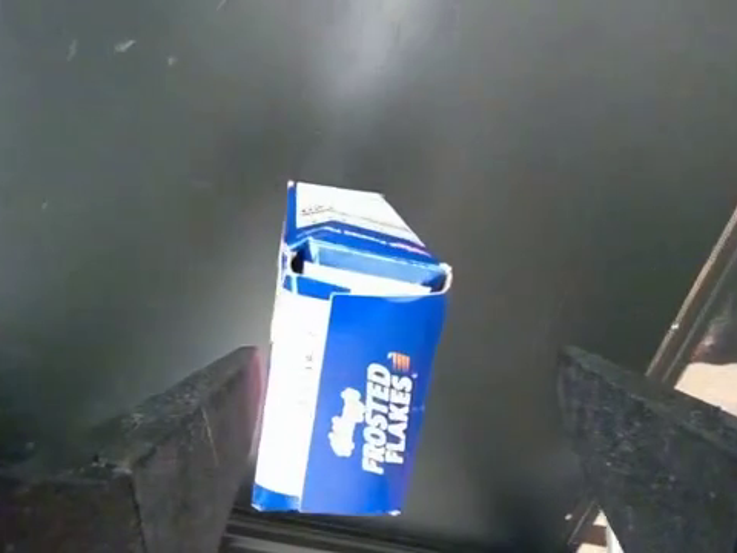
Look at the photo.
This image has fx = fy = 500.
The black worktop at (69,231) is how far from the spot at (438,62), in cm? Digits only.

17.8

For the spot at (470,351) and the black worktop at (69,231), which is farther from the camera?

spot at (470,351)

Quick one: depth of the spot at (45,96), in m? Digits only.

0.199

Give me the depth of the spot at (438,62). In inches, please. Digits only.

8.5

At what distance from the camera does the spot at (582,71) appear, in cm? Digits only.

22.7

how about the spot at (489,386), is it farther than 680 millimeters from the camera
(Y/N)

N.

